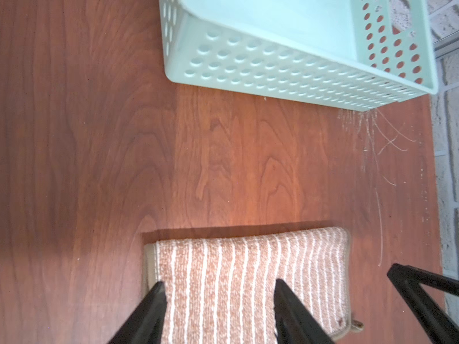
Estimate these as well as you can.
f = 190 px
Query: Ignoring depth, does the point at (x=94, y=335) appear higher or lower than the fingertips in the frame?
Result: Lower
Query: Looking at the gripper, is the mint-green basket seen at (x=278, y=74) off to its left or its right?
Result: Right
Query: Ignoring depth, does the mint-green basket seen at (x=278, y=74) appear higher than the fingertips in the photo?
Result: Yes
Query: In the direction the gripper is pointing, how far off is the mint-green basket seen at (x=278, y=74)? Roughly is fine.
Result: ~12cm
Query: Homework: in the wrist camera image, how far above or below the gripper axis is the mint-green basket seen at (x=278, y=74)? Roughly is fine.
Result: 9cm up
